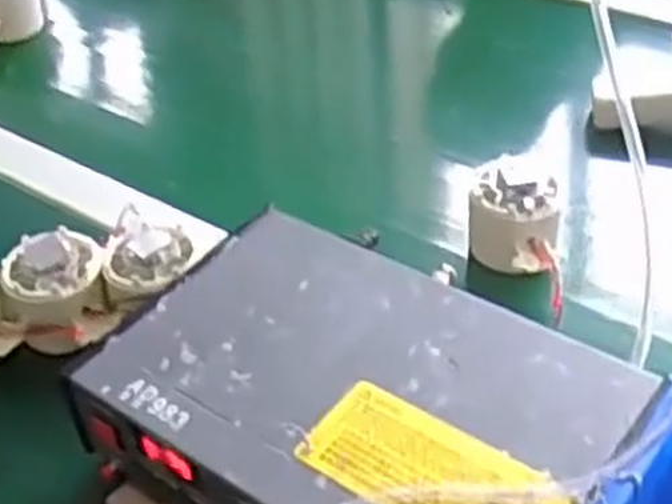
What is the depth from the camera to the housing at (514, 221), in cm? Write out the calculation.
Opposite edges: (514, 156), (514, 275)
Physical size across the line of sight: about 7.0 cm
Apparent size = 275 - 156 = 119 px
Focal length: about 1010 px
Distance = focal length * physical size / apparent size = 1010 * 7.0 / 119 = 59.4 cm
